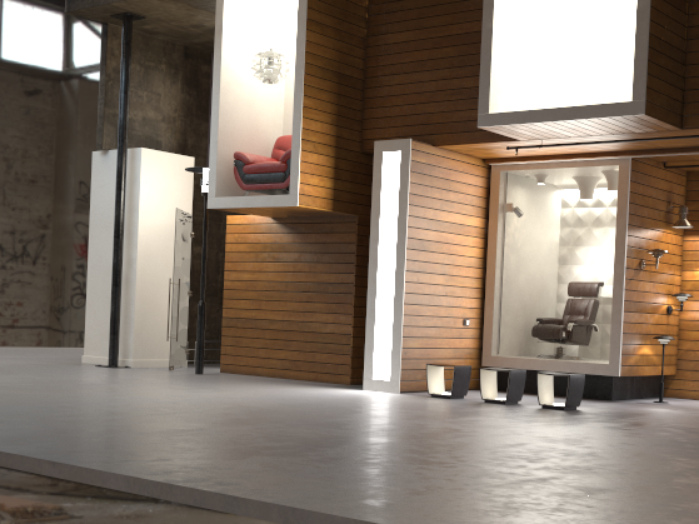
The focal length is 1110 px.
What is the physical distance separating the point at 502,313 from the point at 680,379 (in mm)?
2586

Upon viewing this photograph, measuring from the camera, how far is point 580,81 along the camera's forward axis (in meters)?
13.5

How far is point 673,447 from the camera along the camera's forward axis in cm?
858

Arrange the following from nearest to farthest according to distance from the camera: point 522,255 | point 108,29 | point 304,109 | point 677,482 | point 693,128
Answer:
point 677,482 < point 693,128 < point 304,109 < point 522,255 < point 108,29

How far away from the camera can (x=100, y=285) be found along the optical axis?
55.3ft

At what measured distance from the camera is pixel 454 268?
14.2 metres

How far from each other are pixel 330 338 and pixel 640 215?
4322 mm

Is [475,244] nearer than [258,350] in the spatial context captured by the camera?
Yes

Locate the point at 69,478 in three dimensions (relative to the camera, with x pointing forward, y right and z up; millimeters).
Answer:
(6362, -1599, -1239)

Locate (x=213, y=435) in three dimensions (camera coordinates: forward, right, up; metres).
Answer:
(8.07, -0.99, -1.27)

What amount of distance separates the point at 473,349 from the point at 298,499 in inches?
366

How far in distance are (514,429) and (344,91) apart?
6.25 m

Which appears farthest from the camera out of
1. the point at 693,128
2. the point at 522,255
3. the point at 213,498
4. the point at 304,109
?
the point at 522,255

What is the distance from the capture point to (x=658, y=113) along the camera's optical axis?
11.3 meters

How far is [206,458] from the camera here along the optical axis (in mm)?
6849

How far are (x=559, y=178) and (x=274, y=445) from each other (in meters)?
8.53

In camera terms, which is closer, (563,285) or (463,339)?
(463,339)

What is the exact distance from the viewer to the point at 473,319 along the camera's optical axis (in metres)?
14.6

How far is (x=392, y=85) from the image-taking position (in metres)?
14.4

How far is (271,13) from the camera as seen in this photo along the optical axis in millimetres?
15429

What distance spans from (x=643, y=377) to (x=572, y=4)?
4824 mm

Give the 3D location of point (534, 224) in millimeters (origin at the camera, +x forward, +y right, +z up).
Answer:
(15379, 2579, 521)

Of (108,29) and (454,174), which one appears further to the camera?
(108,29)
